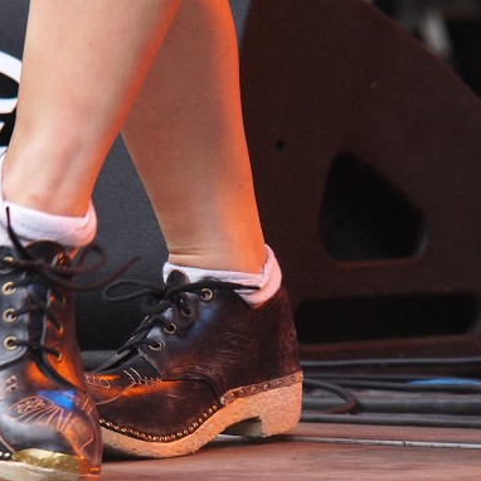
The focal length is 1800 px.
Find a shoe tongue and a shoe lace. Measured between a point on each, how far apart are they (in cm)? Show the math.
Shoe tongue: at (48, 252), depth ≈ 142.8 cm
Shoe lace: at (42, 276), depth ≈ 142.2 cm
Difference in the image plane ≈ 1.9 cm
Depth difference = 142.8 - 142.2 = 0.6 cm
Straight-line distance = sqrt(difference in the image plane^2 + depth difference^2) = sqrt(1.9^2 + 0.6^2) = 2.0 cm
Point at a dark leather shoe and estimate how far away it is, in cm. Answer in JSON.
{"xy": [8, 358], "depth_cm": 139.7}
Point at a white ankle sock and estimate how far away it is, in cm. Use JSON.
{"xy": [25, 220], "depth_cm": 142.1}
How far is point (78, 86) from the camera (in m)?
1.412
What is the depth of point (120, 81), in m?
1.421
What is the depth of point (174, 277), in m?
1.684
